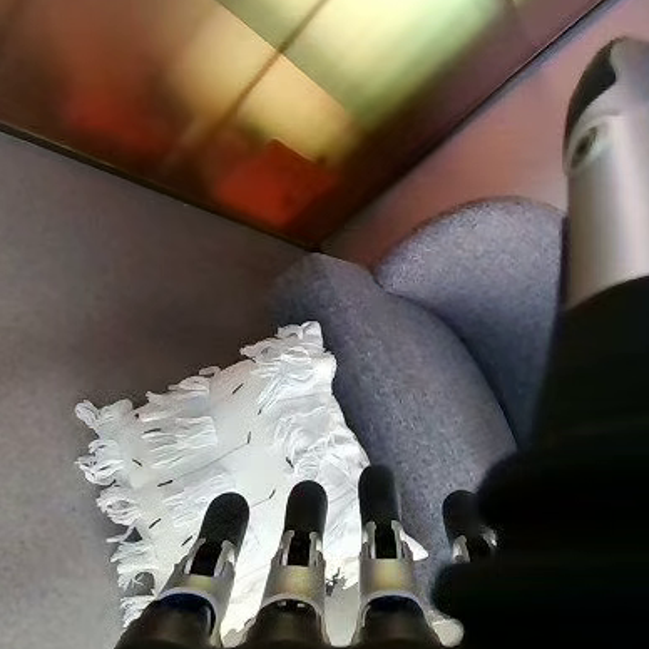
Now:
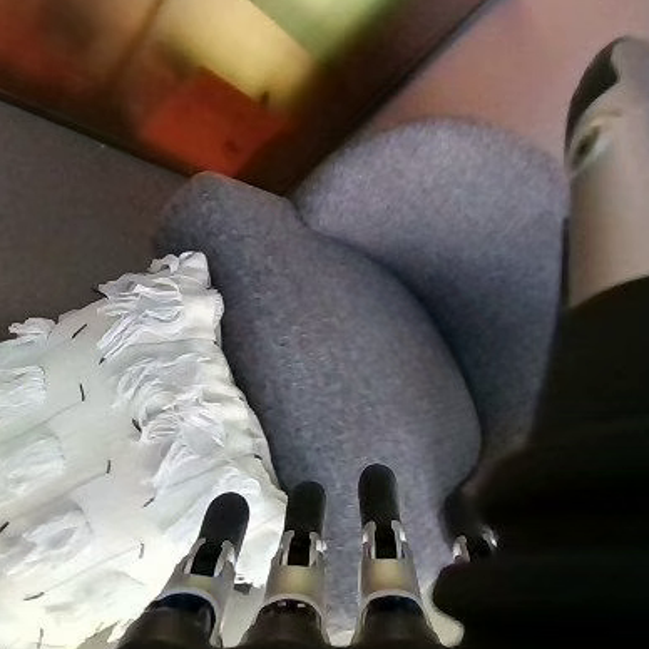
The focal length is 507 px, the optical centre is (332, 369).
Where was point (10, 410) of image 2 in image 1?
[191, 450]
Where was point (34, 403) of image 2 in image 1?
[210, 445]
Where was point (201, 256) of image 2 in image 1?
[317, 325]
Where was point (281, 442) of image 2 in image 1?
hidden
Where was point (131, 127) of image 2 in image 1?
[208, 189]
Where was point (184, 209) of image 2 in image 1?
[297, 284]
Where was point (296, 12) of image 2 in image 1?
[355, 93]
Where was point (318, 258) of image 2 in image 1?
[395, 317]
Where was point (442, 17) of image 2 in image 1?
[476, 91]
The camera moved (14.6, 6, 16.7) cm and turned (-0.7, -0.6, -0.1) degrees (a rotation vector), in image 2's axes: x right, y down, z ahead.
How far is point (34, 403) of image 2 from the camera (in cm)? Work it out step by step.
In image 1: (210, 445)
Lens distortion: small
Without the rotation = (210, 445) rotated by (0.7, 0.6, 0.1) degrees = (216, 438)
Parallax in x = 216 - 34 = 182 px
Pixels from centre = 216 - 332 = -116 px
Depth = (focal length * move right - pixels from centre * move ahead) / parallax = (507 * 14.6 - (-116) * 16.7) / 182 = (7402.2 - (-1937.2)) / 182 = 9339.4 / 182 = 51.3 cm
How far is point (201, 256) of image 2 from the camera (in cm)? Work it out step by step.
In image 1: (317, 325)
Lens distortion: small
Without the rotation = (317, 325) rotated by (0.7, 0.6, 0.1) degrees = (322, 319)
Parallax in x = 322 - 201 = 121 px
Pixels from centre = 322 - 332 = -10 px
Depth = (focal length * move right - pixels from centre * move ahead) / parallax = (507 * 14.6 - (-10) * 16.7) / 121 = (7402.2 - (-167)) / 121 = 7569.2 / 121 = 62.6 cm
